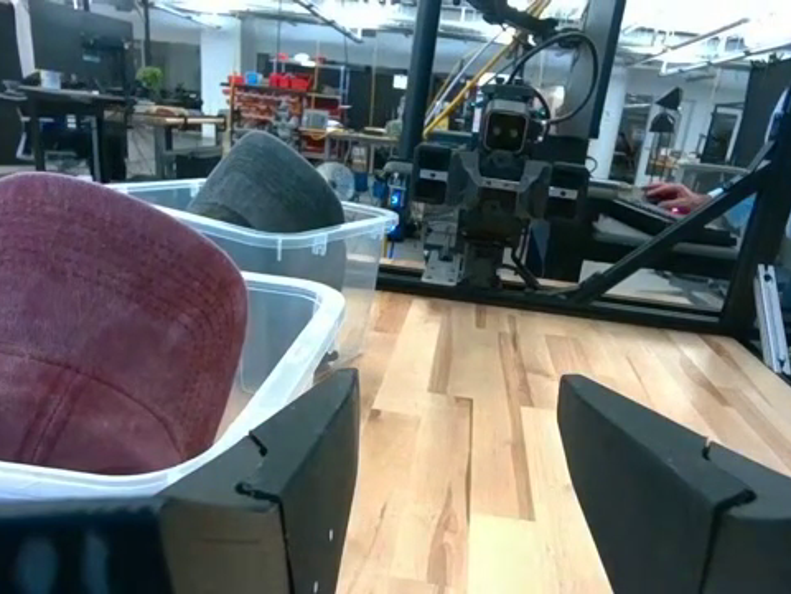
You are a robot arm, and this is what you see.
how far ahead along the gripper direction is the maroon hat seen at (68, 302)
112 mm ahead.
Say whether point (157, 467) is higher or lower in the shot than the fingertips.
In the shot, point (157, 467) appears lower than the fingertips.
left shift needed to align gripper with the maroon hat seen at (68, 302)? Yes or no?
yes
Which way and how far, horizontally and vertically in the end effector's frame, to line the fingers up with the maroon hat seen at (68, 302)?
It's 157 mm left and 21 mm down.
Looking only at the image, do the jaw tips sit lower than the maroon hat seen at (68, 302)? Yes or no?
Yes.
